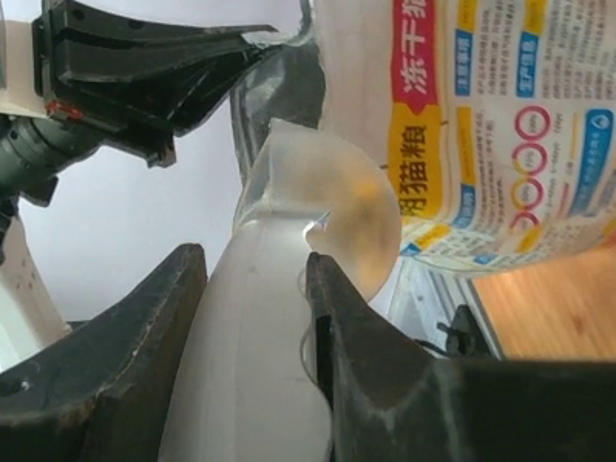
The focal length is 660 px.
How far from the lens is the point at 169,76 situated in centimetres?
36.0

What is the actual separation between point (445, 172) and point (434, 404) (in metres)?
0.302

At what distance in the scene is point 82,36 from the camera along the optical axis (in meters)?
0.344

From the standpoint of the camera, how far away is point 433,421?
39mm

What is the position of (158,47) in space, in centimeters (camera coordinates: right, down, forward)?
(-8.2, -10.0, 35.1)

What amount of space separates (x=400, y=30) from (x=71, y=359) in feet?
0.810

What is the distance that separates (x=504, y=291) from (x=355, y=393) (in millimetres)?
638

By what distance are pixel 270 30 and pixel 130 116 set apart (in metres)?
0.093

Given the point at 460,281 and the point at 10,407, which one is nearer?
the point at 10,407

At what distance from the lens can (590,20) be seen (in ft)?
1.003

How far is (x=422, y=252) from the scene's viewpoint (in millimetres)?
392

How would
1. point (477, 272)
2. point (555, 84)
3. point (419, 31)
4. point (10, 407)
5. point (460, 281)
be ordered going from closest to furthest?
point (10, 407), point (419, 31), point (555, 84), point (477, 272), point (460, 281)

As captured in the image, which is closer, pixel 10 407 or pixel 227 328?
pixel 10 407

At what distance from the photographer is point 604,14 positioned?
30.5cm

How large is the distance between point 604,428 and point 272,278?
4.00 inches

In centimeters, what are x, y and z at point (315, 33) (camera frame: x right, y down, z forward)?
(0.3, -8.9, 29.1)

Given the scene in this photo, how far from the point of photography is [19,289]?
19.82 inches

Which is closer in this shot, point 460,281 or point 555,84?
point 555,84

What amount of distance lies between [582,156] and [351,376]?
0.307 meters

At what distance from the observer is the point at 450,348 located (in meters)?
0.803

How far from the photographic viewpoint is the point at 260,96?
36.3cm

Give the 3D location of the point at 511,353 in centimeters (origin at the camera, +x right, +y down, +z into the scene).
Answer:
(19.7, 11.7, 65.9)

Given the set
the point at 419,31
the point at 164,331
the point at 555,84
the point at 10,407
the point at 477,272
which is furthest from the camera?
the point at 477,272
